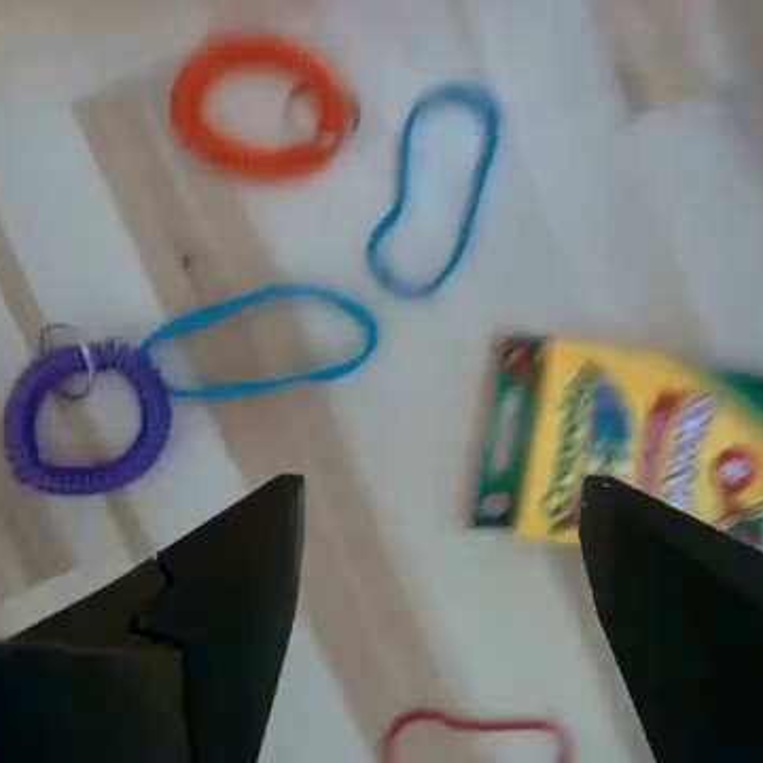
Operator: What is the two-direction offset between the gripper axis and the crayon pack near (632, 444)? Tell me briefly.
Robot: Shift 8.0 cm right and 5.1 cm down.
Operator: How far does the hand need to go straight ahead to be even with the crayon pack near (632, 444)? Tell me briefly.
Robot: That'd be 12.7 cm.
